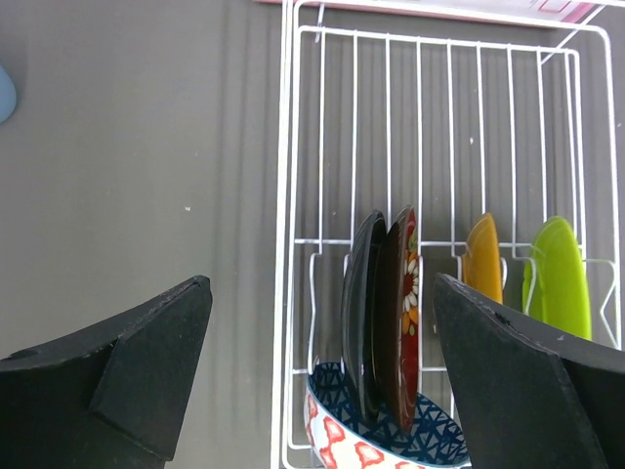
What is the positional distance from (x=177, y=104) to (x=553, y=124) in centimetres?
36.5

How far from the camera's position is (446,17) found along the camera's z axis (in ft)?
1.204

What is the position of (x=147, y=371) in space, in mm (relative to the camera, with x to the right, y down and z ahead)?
(-44, 35, 97)

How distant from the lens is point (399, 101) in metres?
0.363

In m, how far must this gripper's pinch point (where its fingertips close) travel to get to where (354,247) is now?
0.098

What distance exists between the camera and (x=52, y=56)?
326mm

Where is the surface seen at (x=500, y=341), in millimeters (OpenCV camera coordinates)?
(44, 26, 91)

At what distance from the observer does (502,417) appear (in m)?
0.090

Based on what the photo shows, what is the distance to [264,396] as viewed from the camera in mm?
331

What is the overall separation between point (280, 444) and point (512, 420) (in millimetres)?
290

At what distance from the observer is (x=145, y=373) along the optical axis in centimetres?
9.6

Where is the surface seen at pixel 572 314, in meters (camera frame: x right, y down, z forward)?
(0.168, 0.052, 0.249)

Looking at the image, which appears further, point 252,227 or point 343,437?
point 252,227

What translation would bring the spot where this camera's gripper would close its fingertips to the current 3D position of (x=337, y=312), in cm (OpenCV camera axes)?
(1.7, 5.0, 19.3)

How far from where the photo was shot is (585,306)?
24.7cm

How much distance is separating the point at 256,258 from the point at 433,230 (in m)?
0.166

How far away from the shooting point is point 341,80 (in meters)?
0.357

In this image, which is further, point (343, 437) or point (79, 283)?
point (79, 283)

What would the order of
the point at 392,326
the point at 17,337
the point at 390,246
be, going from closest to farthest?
the point at 392,326 → the point at 390,246 → the point at 17,337

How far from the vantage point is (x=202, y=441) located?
12.66 inches

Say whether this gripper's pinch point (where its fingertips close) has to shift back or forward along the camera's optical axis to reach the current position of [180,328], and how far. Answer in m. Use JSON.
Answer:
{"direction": "back", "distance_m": 0.031}

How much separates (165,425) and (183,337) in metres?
0.025

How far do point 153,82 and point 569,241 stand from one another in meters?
0.357

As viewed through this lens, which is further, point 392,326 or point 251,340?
point 251,340

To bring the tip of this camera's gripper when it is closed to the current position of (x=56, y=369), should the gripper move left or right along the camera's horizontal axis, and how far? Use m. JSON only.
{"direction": "left", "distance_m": 0.046}

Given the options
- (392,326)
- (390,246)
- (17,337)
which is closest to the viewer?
(392,326)

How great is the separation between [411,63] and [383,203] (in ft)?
0.460
